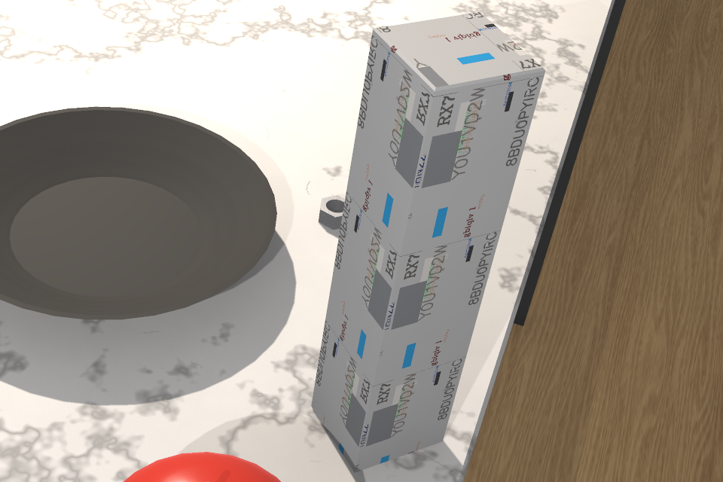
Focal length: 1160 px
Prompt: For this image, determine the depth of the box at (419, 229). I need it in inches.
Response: It's 15.4 inches away.

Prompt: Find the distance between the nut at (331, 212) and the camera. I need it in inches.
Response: It's 23.1 inches away.

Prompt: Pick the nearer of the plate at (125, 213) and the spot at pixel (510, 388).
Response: The plate at (125, 213) is nearer the lens.

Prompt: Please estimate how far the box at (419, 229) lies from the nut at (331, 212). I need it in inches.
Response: The distance is about 7.8 inches.

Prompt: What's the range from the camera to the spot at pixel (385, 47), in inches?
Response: Looks like 14.7 inches.

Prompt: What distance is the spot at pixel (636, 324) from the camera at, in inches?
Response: It's 61.1 inches away.

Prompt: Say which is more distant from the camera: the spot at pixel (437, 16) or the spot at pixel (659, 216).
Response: Probably the spot at pixel (659, 216).

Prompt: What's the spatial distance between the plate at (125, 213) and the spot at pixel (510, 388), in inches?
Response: It comes to 36.6 inches.

